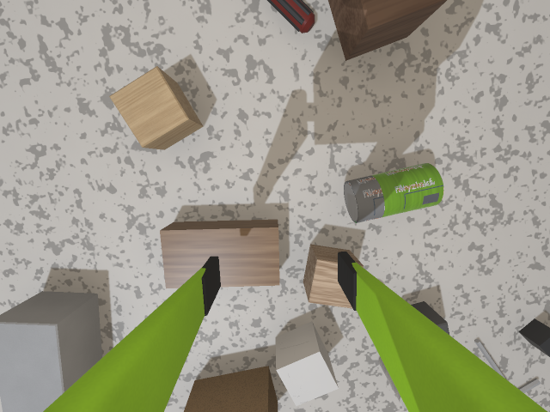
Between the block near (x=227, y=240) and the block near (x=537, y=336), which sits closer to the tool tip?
The block near (x=227, y=240)
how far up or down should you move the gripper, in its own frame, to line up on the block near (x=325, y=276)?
Down: 1.9 centimeters
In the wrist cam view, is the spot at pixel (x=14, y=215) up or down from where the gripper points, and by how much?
Up: 2.1 centimeters
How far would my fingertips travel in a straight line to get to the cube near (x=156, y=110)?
12.6 centimeters
